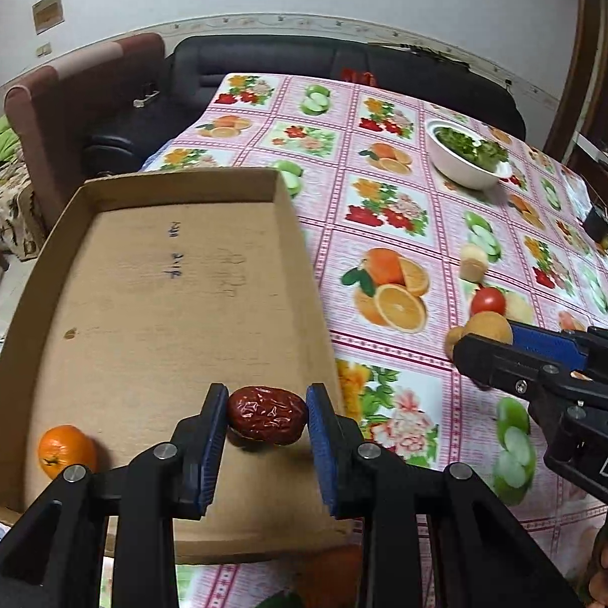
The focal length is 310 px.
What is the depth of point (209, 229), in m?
0.270
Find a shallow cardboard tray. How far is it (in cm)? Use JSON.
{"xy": [182, 265], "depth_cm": 24.2}
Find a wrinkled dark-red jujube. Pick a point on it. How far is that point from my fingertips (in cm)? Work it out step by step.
Where the fingertips would meet: at (266, 393), depth ≈ 13.1 cm
Wrinkled dark-red jujube: at (267, 415), depth ≈ 10.9 cm
Forward = object depth − fingertip depth = 10.9 − 13.1 = -2.2 cm
Right of the fingertips ≈ 0.1 cm
Down from the fingertips ≈ 0.3 cm
Total distance = √(forward² + right² + down²) = √((-2.2)² + 0.1² + 0.3²) = 2.2 cm
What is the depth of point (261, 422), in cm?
10.9
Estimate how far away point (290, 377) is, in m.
0.194
